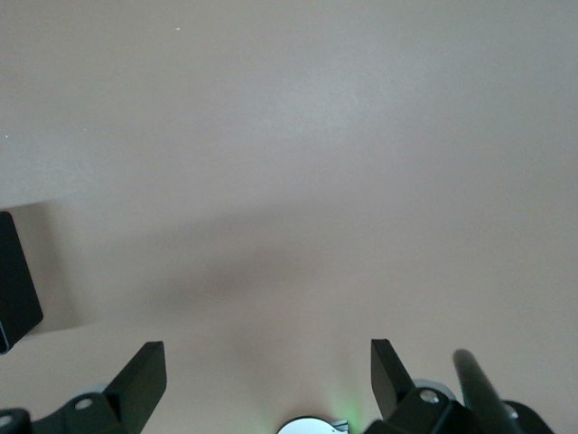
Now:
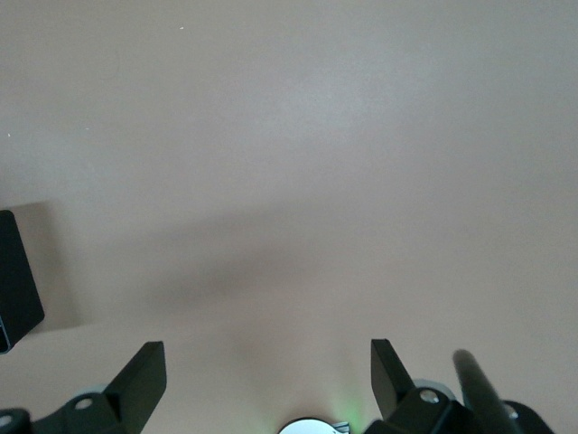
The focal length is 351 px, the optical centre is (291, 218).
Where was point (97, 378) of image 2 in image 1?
[97, 378]
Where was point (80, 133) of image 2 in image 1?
[78, 134]
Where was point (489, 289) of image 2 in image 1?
[487, 287]
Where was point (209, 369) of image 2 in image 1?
[207, 368]
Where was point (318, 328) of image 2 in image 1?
[316, 327]
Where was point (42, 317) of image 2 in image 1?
[41, 318]
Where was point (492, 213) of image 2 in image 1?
[489, 211]
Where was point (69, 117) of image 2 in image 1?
[67, 119]
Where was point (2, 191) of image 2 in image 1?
[0, 192]
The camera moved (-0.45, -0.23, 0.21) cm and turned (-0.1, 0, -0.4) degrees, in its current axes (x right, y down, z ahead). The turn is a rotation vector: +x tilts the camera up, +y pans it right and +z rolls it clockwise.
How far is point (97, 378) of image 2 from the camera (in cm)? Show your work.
In image 1: (97, 378)
Lens distortion: small
With the camera's turn undone = (97, 378) rotated by (0.1, 0, 0.4) degrees = (96, 376)
Parallax in y = 376 - 378 = -2 px, too small to triangulate
Depth by eye: about 70.9 cm
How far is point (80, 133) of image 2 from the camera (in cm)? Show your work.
In image 1: (78, 134)
Lens distortion: small
With the camera's turn undone = (78, 134) rotated by (0.1, 0, 0.4) degrees = (79, 132)
Parallax in x = 79 - 80 = -1 px, too small to triangulate
Depth by eye: about 61.8 cm
